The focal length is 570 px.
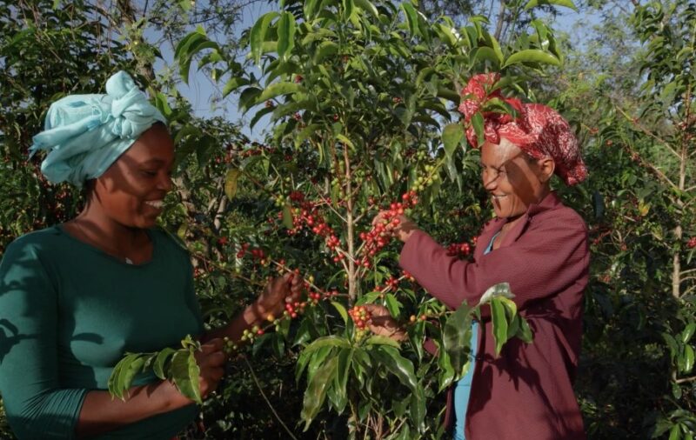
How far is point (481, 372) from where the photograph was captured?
157cm

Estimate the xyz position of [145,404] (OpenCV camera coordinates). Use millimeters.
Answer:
(-460, 420, 1290)

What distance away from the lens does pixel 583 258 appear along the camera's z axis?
1514 mm

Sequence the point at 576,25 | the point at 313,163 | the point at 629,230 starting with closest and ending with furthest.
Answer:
the point at 313,163 → the point at 629,230 → the point at 576,25

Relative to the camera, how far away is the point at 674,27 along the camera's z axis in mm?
3436

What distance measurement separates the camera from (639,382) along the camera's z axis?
3.07m

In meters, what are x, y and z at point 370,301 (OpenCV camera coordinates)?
(0.07, 0.24, 1.70)

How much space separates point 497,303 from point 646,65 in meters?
2.85

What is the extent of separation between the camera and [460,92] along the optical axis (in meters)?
1.66

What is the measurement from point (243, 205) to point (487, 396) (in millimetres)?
1837

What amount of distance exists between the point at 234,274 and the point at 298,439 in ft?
5.48

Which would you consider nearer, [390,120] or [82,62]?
[390,120]

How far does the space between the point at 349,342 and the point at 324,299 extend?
2.05 feet

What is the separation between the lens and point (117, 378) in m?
1.20

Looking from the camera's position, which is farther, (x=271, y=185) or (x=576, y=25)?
(x=576, y=25)

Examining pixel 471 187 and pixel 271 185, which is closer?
pixel 271 185

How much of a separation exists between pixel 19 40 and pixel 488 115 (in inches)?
81.2

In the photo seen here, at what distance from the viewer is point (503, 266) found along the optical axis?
4.76 feet

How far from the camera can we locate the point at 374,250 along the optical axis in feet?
5.61

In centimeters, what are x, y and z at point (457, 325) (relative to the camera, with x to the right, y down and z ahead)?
(22, 21, 115)

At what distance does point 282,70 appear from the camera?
1475mm

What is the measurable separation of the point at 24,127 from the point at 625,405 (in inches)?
139

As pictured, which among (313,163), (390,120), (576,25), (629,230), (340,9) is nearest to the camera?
(340,9)
